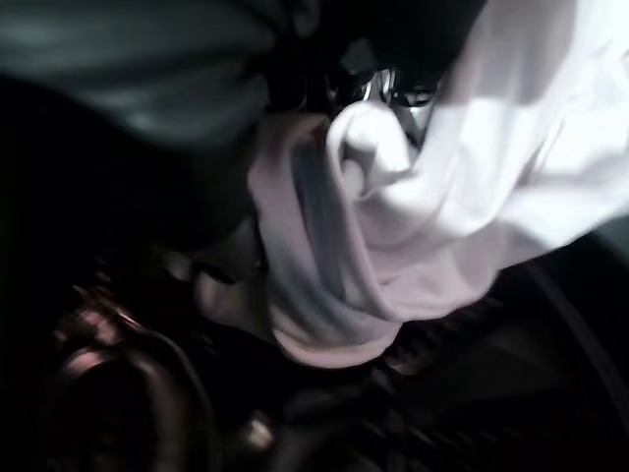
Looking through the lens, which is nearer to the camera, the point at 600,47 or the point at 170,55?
the point at 170,55

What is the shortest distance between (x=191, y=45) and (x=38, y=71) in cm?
2.2

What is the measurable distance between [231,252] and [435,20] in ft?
0.225

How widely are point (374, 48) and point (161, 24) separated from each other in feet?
0.148

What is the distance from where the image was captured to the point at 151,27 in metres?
0.043

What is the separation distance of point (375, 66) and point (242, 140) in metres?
0.036

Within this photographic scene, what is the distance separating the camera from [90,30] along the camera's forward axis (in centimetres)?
4.1

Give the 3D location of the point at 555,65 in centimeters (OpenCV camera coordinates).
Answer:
(5.9, -4.3, 7.1)

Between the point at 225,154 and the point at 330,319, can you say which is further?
the point at 330,319

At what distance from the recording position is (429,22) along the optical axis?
6.1cm

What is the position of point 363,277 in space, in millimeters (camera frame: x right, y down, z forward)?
(16, 7, 80)

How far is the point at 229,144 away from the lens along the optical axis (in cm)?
6.4

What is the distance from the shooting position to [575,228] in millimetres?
96

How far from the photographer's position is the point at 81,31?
41mm

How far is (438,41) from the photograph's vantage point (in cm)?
6.5

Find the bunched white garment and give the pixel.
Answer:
[471, 197]

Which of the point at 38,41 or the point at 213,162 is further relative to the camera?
the point at 213,162

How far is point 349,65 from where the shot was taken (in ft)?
0.246
